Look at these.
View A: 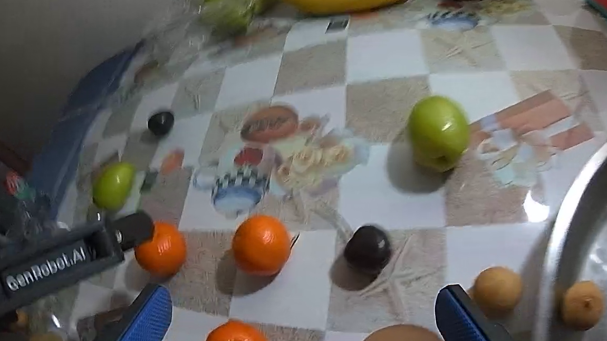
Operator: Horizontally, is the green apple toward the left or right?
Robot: right
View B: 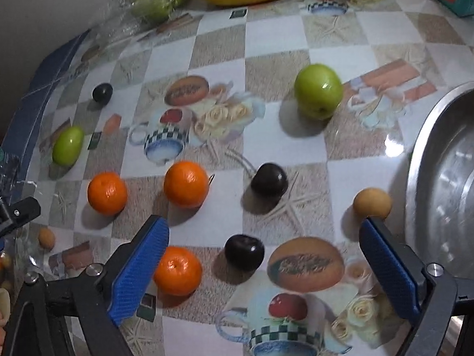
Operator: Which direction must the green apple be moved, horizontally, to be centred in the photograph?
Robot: left
